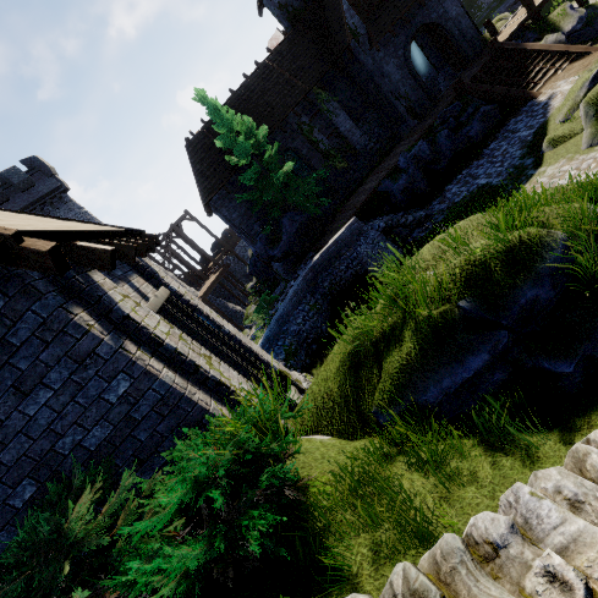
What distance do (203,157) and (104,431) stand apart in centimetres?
2276

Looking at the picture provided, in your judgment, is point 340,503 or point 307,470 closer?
point 340,503

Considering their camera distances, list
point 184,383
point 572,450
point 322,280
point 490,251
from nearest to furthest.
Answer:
point 572,450, point 490,251, point 184,383, point 322,280

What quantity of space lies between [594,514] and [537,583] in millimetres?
747

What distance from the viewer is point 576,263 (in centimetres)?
428

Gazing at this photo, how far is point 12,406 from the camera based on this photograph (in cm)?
457

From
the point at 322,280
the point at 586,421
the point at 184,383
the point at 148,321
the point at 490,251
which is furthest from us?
the point at 322,280

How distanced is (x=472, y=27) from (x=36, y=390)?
28562mm

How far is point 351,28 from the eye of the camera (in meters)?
21.8

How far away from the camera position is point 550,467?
306 cm

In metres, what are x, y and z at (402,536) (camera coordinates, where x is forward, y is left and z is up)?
(3.11, -0.87, -1.97)

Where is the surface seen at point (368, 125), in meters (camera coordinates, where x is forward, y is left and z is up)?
(25.67, -4.68, 11.32)

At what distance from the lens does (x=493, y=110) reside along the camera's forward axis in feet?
62.5

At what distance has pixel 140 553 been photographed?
3.41 metres

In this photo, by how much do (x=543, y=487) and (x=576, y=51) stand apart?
22.6 m

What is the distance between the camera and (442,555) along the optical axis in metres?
2.68

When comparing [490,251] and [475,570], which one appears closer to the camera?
[475,570]

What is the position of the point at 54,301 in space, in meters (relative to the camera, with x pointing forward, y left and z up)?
(4.58, 2.66, -0.04)

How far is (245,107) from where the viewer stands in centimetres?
2496

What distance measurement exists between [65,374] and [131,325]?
0.92m

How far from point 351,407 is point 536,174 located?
12.1 m

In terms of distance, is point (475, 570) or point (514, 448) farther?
point (514, 448)

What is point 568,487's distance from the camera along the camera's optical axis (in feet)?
9.26
